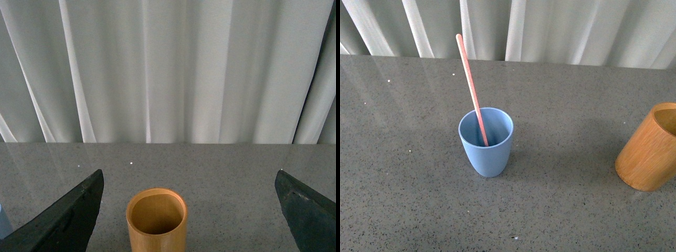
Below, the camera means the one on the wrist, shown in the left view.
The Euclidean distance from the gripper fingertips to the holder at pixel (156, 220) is 26.0cm.
